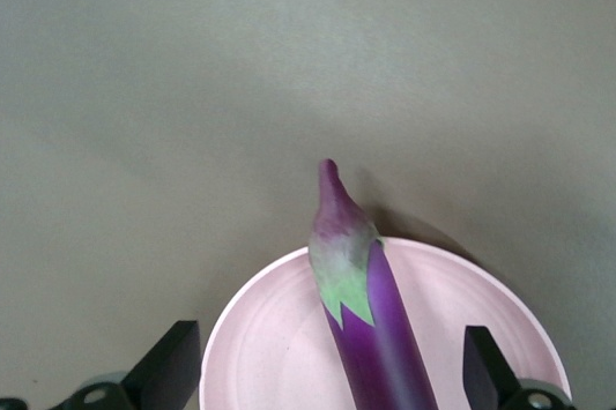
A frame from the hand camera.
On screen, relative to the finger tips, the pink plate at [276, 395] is lower.
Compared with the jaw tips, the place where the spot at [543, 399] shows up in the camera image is lower.
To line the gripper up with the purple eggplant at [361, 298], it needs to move 1.0 cm to the right.
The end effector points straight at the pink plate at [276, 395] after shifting 4.0 cm to the left and 7.4 cm down.
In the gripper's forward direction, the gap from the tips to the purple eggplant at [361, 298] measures 2.5 cm.
